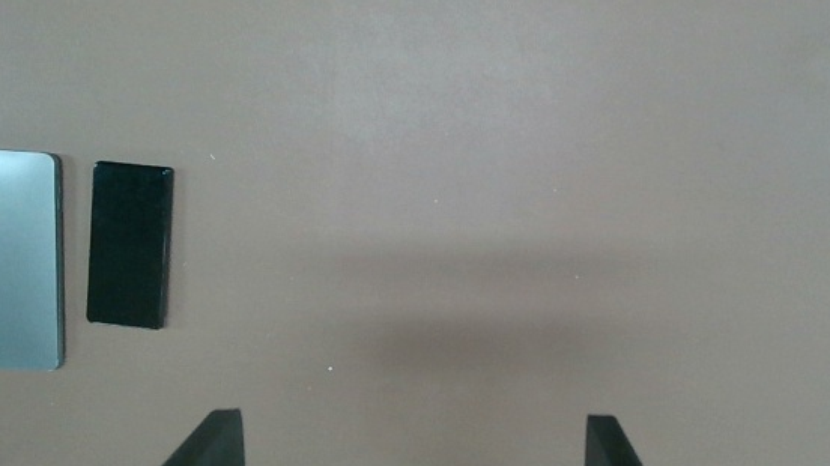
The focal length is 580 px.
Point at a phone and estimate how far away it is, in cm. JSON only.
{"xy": [130, 191], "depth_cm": 54.6}
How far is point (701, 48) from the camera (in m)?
0.55
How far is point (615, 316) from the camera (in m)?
0.57
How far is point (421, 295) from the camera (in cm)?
56.8
